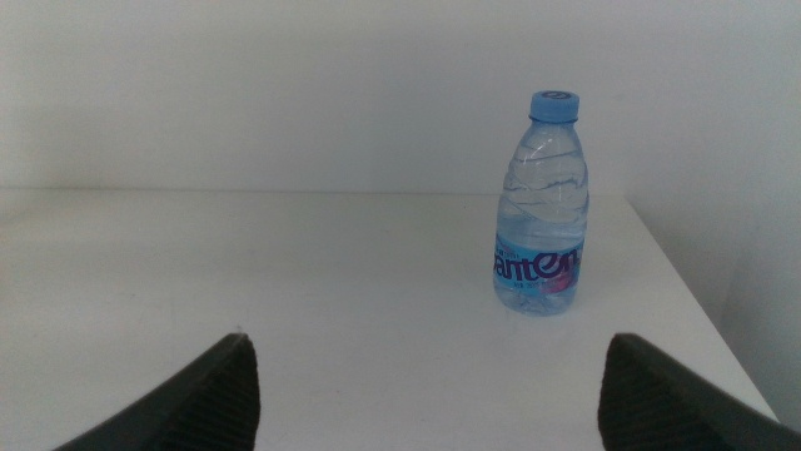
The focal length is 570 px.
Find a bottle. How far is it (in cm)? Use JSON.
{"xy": [543, 202], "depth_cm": 40.4}
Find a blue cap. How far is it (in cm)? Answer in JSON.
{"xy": [555, 104], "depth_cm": 37.8}
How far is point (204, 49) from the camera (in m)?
0.589
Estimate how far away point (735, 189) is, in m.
0.626
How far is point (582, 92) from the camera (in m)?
0.588
